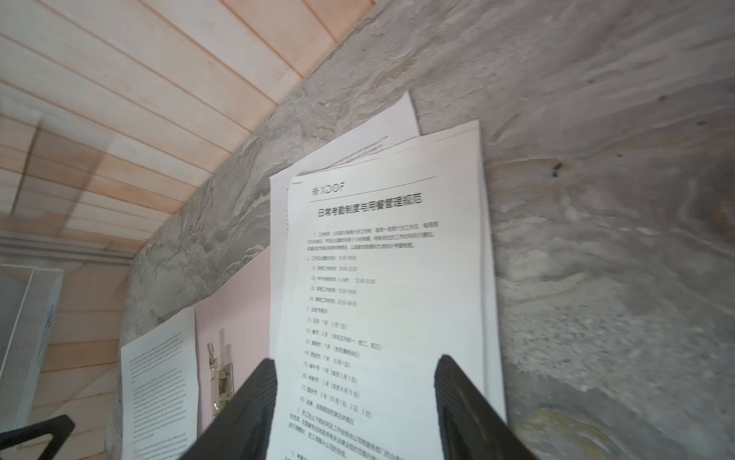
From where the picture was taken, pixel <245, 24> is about 33.1 centimetres away.
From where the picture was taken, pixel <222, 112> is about 43.2 centimetres away.
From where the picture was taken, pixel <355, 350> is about 22.6 centimetres away.
